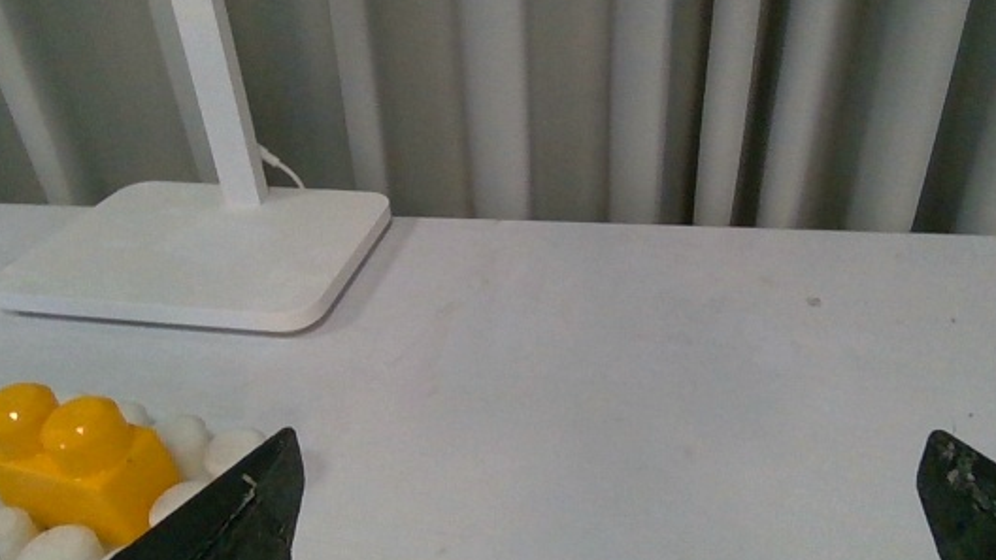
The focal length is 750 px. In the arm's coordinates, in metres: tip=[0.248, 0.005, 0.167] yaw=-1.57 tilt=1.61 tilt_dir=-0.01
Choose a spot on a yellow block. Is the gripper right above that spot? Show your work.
Yellow block: at (70, 461)
Spot straight below the gripper: below the image
Offset right in the image ≈ -0.166 m
Offset up in the image ≈ 0.114 m
Image right, in the arm's axes = (cos(yaw), sin(yaw)) = (cos(-1.57), sin(-1.57)) = (0.001, -1.000)
Image up, in the arm's axes = (-sin(yaw), cos(yaw)) = (1.000, 0.001)
Move = offset right · image right + offset up · image up = -0.166 · (0.001, -1.000) + 0.114 · (1.000, 0.001) = (0.114, 0.166) m
Goal = tip + move = (0.248, 0.005) + (0.114, 0.166) = (0.362, 0.171) m
Distance to move = √(0.114² + 0.166²) = 0.201 m
Lined up (within 0.02 m)? 0.201 ≥ 0.02, so no
